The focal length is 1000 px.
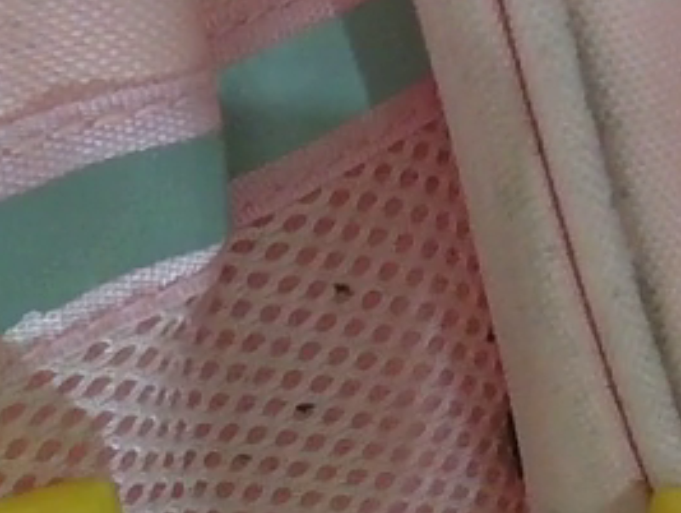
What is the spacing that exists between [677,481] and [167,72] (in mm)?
59

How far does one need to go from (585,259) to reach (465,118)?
0.02 metres

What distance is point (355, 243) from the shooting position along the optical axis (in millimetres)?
99

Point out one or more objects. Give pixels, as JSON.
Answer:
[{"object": "mesh side pocket", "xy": [304, 384]}]

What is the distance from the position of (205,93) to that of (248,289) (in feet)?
0.06

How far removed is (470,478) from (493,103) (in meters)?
0.04

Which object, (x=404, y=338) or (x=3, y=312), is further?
(x=404, y=338)

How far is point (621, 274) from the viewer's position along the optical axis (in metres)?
0.09

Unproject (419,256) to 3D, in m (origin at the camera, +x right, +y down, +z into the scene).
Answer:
(0.008, 0.000, 0.103)

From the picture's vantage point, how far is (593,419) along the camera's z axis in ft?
0.30

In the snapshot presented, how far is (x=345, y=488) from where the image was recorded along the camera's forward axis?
10.4cm

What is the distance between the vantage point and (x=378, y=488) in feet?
0.34

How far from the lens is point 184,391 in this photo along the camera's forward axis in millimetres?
94

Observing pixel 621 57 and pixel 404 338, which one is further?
pixel 404 338

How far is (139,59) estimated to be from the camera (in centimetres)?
8.4

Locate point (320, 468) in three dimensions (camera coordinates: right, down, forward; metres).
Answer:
(-0.002, 0.021, 0.102)

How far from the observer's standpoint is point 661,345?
0.294ft
